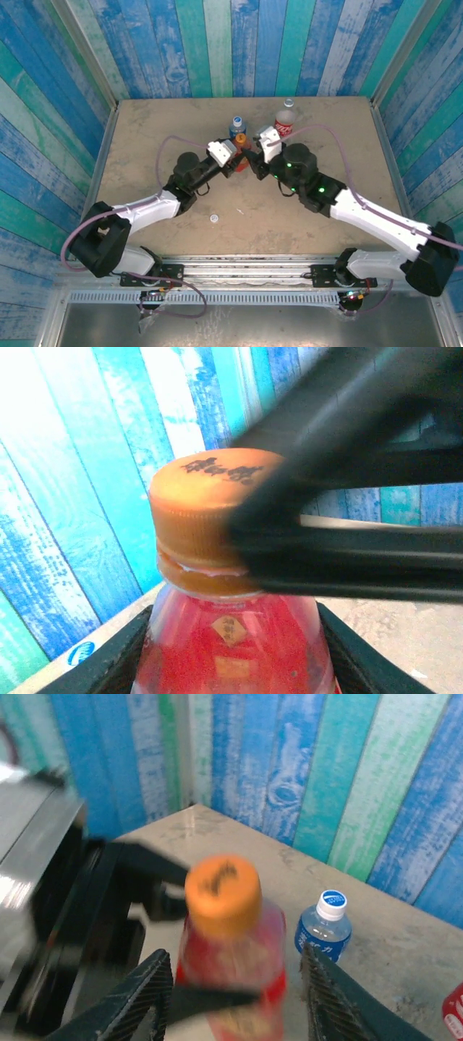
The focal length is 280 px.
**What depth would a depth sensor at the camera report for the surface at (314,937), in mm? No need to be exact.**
331

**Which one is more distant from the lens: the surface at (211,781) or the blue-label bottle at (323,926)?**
surface at (211,781)

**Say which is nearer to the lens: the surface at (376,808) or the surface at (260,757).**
surface at (376,808)

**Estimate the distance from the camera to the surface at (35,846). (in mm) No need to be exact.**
75

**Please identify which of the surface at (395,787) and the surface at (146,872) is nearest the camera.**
surface at (146,872)

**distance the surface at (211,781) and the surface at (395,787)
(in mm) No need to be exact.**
471

